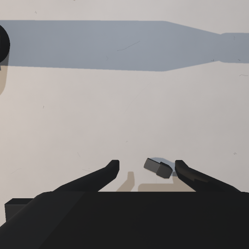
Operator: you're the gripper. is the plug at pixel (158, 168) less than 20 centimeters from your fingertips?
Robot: Yes.
